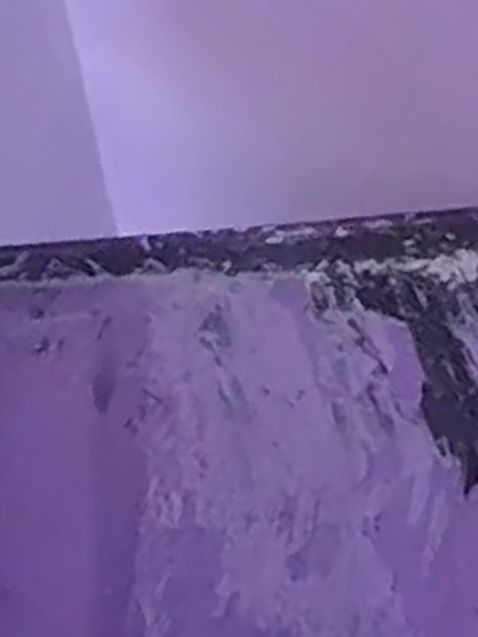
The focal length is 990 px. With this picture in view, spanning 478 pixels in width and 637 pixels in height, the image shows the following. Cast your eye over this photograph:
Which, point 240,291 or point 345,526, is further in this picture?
point 240,291

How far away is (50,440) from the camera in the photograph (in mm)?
583

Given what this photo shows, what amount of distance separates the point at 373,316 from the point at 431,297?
0.035 meters

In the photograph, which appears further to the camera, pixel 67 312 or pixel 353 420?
pixel 67 312

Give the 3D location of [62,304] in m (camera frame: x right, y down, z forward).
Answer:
(-0.106, -0.009, 0.605)

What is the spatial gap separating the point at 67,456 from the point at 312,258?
0.599 ft

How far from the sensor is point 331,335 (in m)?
0.572

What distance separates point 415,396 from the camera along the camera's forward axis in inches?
21.75

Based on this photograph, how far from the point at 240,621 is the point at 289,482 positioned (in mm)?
77

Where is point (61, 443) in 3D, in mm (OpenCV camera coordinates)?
(-102, 72, 581)

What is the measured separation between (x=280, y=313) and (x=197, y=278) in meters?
0.054

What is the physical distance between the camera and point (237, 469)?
0.556 metres

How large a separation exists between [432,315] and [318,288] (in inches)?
2.69

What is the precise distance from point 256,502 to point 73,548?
10.6 centimetres

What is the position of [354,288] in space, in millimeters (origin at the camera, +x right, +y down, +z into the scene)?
(68, -18, 579)

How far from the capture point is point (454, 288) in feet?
1.859

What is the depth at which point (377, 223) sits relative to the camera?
21.88 inches

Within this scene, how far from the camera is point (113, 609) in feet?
1.792

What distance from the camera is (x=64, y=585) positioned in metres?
0.558

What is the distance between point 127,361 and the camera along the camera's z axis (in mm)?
589
